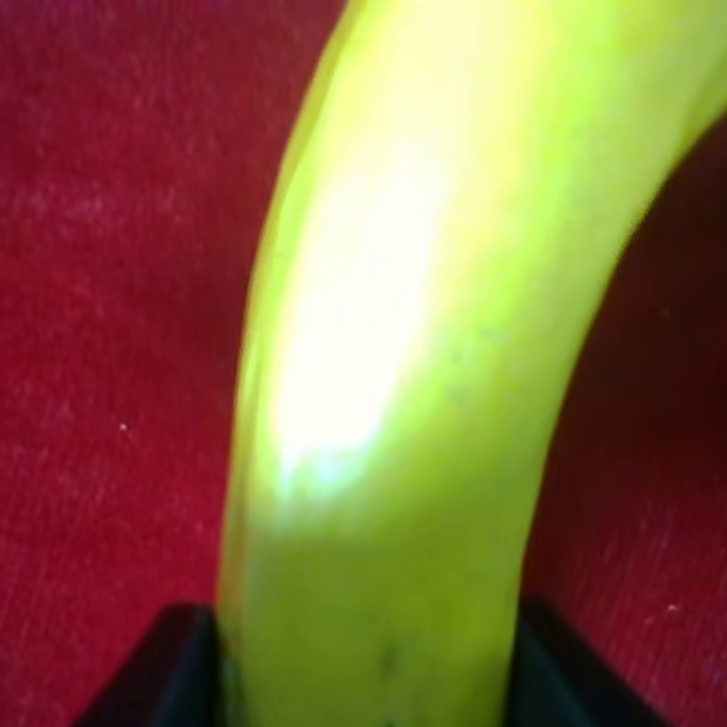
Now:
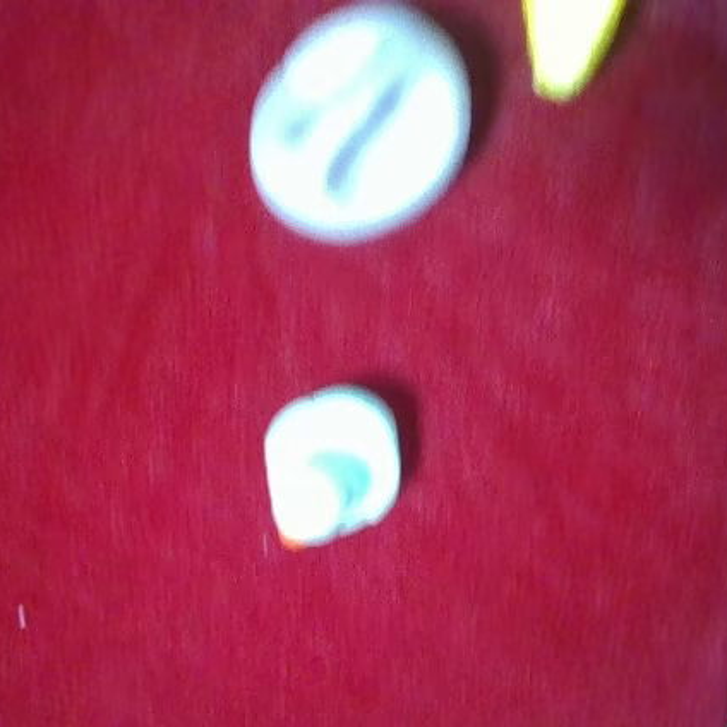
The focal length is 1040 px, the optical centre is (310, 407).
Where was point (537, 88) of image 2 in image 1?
out of view
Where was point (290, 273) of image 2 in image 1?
out of view
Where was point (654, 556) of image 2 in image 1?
out of view
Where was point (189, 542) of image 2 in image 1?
out of view
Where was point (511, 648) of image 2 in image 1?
out of view
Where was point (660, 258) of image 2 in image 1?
out of view
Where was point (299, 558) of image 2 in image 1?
out of view
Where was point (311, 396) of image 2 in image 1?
out of view
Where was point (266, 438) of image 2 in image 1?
out of view
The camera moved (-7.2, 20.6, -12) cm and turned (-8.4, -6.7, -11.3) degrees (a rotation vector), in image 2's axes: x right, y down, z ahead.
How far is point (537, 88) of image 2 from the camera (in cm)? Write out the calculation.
Match in image 1: out of view, so can't triangulate
Depth ≈ 33.8 cm
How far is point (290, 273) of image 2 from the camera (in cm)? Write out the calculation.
Match in image 1: out of view, so can't triangulate
Depth ≈ 36.1 cm
